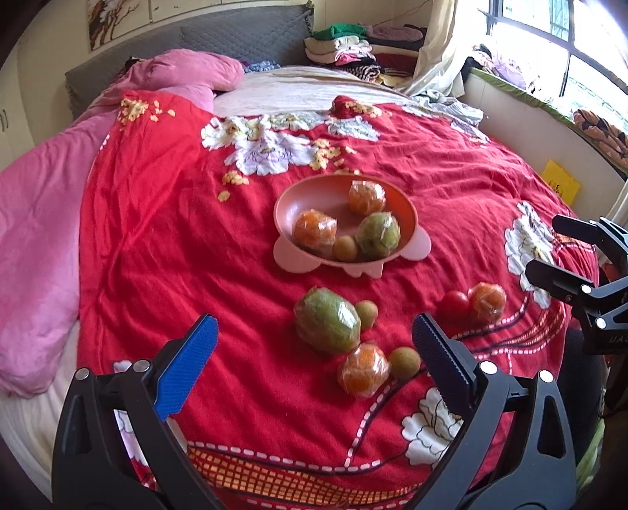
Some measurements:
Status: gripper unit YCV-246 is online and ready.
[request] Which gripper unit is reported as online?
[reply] The gripper unit reported as online is YCV-246.
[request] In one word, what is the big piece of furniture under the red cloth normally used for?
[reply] Sleeping
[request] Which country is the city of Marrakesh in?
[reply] Morocco
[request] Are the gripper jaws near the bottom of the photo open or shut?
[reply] Wide open
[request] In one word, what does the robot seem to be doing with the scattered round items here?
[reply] Sorting
[request] What's the length of the vector from the red flowered bedspread near (176, 235) to the spot near (454, 304)? No need to be exact. Spell it out.
[reply] Thirty centimetres.
